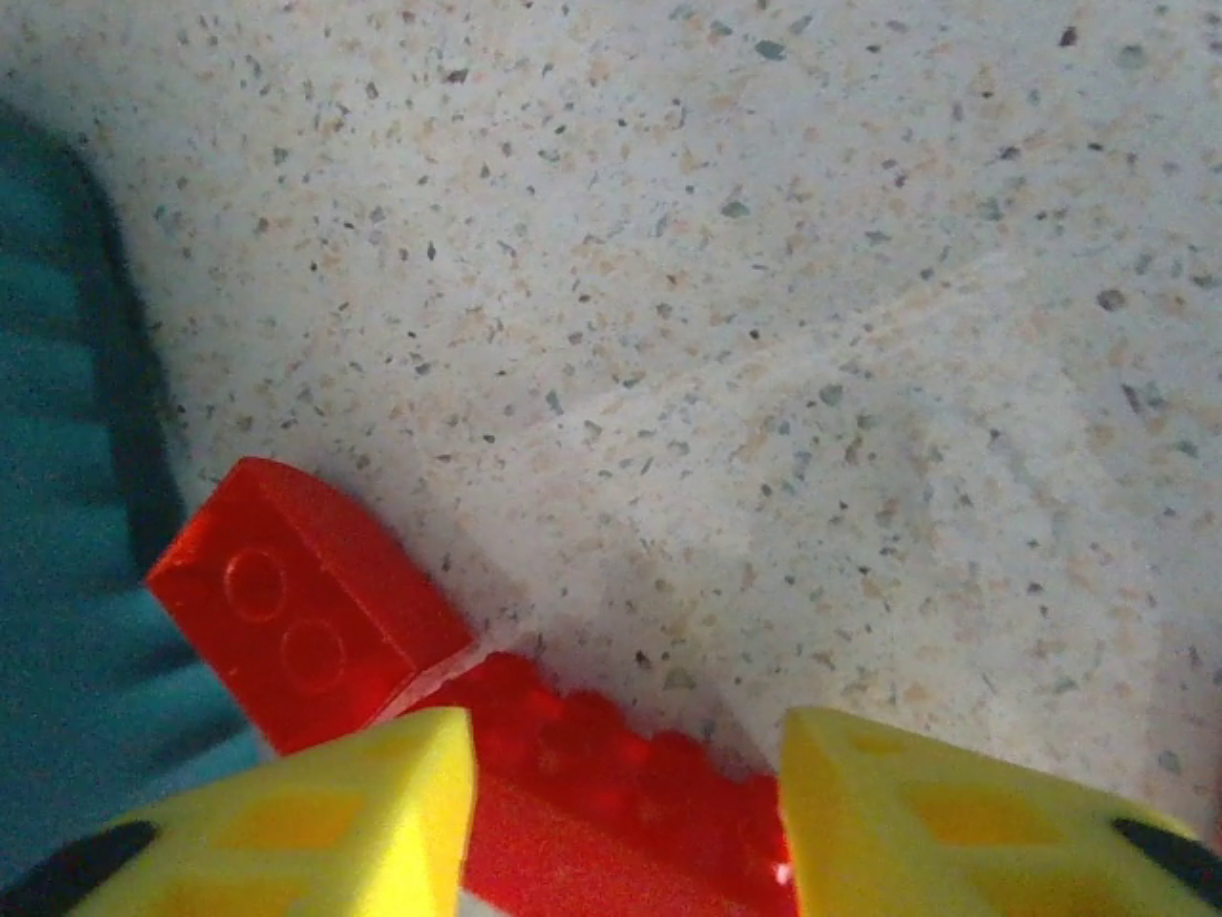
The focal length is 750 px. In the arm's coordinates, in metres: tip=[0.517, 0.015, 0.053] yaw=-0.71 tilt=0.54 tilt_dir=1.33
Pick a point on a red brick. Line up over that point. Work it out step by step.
Red brick: at (602, 761)
Spot straight below the gripper: (681, 668)
Offset right in the image: about -0.010 m
Offset up in the image: about -0.011 m
Image right, in the arm's axes = (cos(yaw), sin(yaw)) = (cos(-0.71), sin(-0.71)) = (0.758, -0.652)
Image up, in the arm's axes = (-sin(yaw), cos(yaw)) = (0.652, 0.758)
Move = offset right * image right + offset up * image up = -0.010 * (0.758, -0.652) + (-0.011) * (0.652, 0.758) = (-0.015, -0.002) m
Target = tip + move = (0.517, 0.015) + (-0.015, -0.002) = (0.502, 0.013) m
Distance to move = sqrt((-0.015)^2 + (-0.002)^2) = 0.015 m
Lined up to begin with (within 0.02 m)? 0.015 < 0.02, so yes
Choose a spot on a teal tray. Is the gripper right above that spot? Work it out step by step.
Teal tray: at (58, 478)
Spot straight below the gripper: (681, 668)
Offset right in the image: about -0.100 m
Offset up in the image: about 0.034 m
Image right, in the arm's axes = (cos(yaw), sin(yaw)) = (cos(-0.71), sin(-0.71)) = (0.758, -0.652)
Image up, in the arm's axes = (-sin(yaw), cos(yaw)) = (0.652, 0.758)
Move = offset right * image right + offset up * image up = -0.100 * (0.758, -0.652) + 0.034 * (0.652, 0.758) = (-0.054, 0.091) m
Target = tip + move = (0.517, 0.015) + (-0.054, 0.091) = (0.463, 0.106) m
Distance to move = sqrt((-0.054)^2 + 0.091^2) = 0.106 m
Lined up (within 0.02 m)? 0.106 >= 0.02, so no
